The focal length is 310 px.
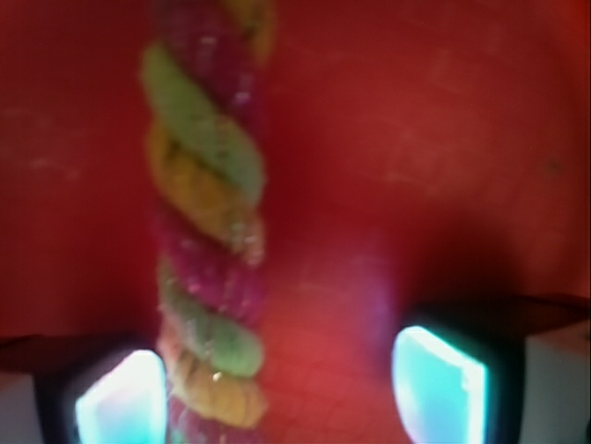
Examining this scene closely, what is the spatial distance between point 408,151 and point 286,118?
0.03 m

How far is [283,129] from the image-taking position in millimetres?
66

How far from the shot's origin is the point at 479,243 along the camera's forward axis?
73 mm

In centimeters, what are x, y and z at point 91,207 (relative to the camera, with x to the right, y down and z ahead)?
(-4.5, -0.5, 7.1)

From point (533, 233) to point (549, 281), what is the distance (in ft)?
0.05

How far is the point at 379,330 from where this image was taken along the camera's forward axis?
0.08m

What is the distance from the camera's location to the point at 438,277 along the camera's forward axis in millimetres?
74

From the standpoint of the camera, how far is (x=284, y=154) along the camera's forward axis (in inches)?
2.65

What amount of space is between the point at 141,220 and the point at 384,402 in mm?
79

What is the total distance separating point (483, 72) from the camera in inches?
2.54

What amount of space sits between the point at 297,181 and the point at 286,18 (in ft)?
0.11

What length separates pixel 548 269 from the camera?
0.07m

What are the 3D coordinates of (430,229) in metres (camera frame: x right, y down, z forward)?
(0.036, 0.001, 0.072)

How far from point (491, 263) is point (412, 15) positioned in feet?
0.20

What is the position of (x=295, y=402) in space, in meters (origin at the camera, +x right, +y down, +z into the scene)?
(0.004, 0.047, 0.079)

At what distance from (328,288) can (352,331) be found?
0.01m

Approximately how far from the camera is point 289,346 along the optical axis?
0.08 metres

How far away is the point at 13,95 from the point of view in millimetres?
63
